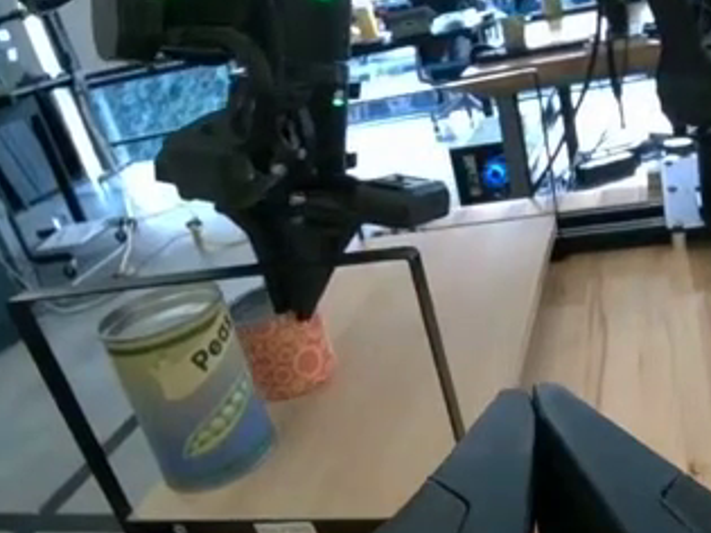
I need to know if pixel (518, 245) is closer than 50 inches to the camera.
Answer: yes
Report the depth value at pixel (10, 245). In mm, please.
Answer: It's roughly 3672 millimetres from the lens.
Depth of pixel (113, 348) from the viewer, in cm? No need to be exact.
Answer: That's 40 centimetres.
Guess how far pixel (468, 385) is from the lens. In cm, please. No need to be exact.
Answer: I'd estimate 44 centimetres.
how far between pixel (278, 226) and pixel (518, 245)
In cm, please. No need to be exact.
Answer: Looks like 28 centimetres.
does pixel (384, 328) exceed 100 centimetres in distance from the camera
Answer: no
